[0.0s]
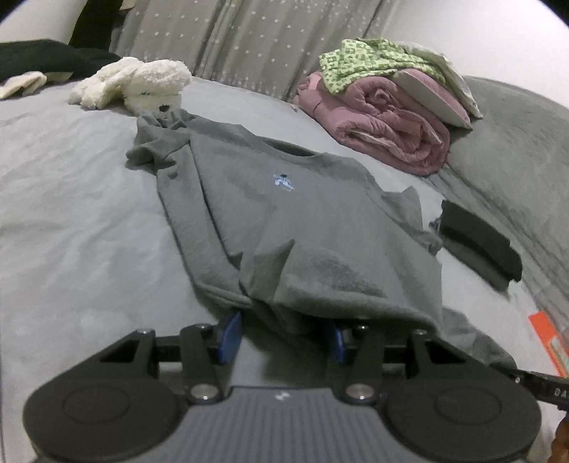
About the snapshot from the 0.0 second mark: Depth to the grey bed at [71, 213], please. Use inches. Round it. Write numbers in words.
six inches
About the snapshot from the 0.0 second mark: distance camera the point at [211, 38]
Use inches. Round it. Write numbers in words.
sixty-two inches
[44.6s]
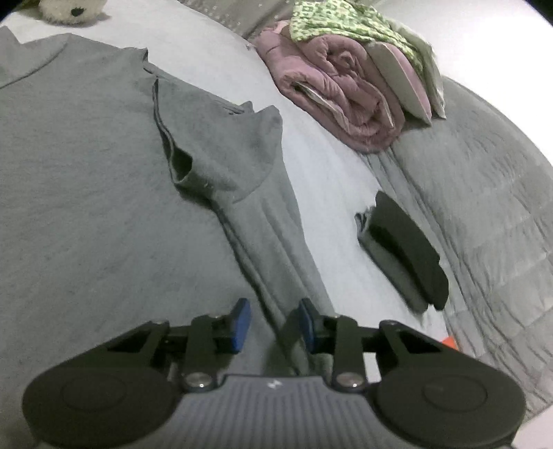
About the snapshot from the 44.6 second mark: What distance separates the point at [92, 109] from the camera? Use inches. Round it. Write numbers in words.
six inches
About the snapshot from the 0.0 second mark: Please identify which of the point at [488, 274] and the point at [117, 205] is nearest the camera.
the point at [117, 205]
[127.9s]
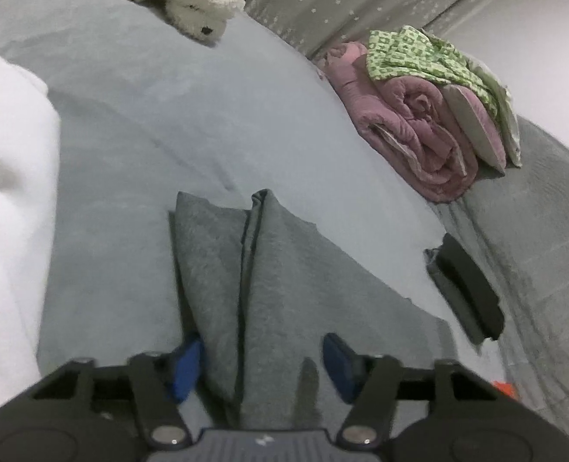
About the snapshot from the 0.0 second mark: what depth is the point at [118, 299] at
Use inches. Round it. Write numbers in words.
five inches
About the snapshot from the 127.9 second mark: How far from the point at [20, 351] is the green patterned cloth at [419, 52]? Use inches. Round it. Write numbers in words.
fifty-one inches
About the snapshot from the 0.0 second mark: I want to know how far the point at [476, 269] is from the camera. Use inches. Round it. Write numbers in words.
sixteen inches
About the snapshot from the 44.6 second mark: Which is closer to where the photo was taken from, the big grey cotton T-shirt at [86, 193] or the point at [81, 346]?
the point at [81, 346]
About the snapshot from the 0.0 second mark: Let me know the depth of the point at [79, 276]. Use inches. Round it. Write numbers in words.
five inches
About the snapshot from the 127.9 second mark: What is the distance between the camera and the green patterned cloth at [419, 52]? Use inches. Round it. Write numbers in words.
forty inches
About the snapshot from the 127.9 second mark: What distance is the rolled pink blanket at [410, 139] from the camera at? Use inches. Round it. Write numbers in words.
thirty-seven inches
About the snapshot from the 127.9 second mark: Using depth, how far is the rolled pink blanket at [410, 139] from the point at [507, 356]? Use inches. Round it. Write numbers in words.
twenty-seven inches
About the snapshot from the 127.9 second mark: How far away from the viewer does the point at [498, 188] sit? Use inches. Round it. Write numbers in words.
thirty-nine inches
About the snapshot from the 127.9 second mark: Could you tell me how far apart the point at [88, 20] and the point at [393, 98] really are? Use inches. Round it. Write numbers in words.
thirty-four inches
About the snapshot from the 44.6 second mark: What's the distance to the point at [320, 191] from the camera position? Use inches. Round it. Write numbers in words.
fifteen inches
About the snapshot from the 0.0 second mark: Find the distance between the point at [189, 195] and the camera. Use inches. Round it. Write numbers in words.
nine inches
